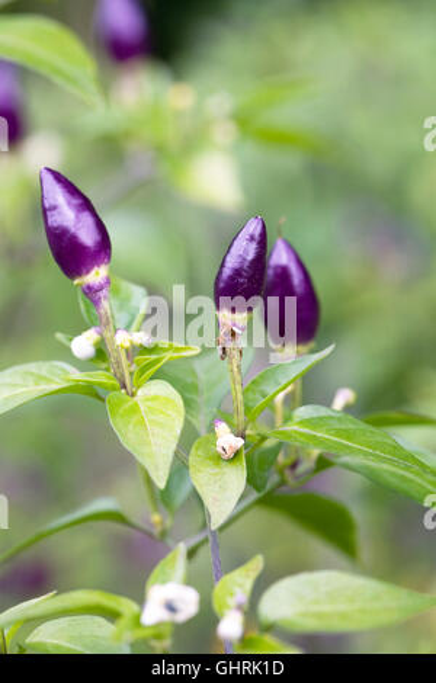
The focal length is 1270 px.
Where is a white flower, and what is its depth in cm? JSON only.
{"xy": [170, 603], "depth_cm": 23.6}
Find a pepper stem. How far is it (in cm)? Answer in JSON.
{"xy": [112, 345], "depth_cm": 27.1}
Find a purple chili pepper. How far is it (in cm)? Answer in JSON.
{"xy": [74, 233], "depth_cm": 26.7}
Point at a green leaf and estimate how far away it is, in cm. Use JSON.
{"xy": [148, 426], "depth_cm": 24.9}
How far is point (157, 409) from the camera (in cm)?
25.3
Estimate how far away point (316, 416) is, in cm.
26.2
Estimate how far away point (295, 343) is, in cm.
31.0
